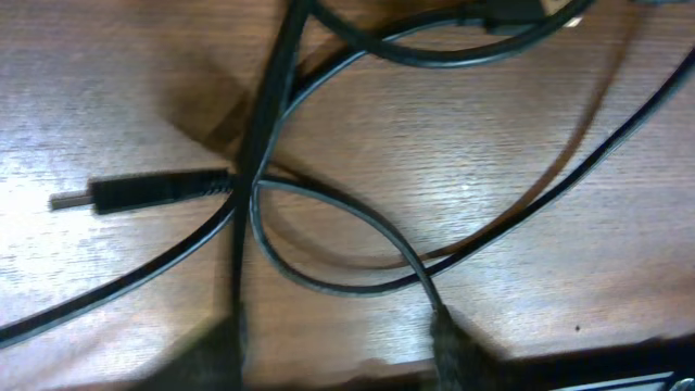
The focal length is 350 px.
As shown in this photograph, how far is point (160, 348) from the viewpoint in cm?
18.9

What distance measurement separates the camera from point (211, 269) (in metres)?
0.166

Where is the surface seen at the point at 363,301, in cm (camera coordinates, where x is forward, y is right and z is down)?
(19.5, 0.8, 5.8)

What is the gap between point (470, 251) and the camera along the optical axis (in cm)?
18.5

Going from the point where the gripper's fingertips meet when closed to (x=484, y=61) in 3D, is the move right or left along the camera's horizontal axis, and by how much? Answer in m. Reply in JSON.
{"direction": "right", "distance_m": 0.045}

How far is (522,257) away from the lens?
0.645 ft

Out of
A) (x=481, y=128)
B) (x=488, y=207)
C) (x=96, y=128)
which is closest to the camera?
(x=96, y=128)

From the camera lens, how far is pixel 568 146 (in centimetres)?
16.1

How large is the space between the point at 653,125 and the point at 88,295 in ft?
0.902

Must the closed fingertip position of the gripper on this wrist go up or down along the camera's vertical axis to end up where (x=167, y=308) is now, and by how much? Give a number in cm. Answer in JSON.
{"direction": "down", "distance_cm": 2.3}

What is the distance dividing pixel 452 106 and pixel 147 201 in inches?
4.52

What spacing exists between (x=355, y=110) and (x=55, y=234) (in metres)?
0.133

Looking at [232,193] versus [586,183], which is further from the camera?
[586,183]

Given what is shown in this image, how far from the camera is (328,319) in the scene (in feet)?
0.651

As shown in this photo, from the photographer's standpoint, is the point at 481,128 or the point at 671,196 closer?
the point at 481,128

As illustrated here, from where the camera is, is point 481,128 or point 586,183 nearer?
point 481,128

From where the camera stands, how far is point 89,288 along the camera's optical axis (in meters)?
0.160

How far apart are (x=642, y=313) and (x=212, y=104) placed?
30.8 cm

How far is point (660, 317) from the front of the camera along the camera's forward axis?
254 mm

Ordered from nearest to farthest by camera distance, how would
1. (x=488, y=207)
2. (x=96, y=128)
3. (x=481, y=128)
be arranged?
(x=96, y=128)
(x=481, y=128)
(x=488, y=207)

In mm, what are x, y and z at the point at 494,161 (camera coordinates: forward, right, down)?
(159, 66, -16)

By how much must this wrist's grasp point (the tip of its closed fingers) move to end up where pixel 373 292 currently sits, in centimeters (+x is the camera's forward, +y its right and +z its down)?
(9.4, 1.4, 1.8)

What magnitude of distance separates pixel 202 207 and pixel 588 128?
173 mm

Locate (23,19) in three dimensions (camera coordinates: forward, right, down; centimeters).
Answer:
(10.5, -9.7, -5.3)

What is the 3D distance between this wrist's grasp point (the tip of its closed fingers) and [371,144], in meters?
0.075

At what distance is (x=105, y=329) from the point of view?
6.92 inches

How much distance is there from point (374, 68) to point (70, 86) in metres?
0.103
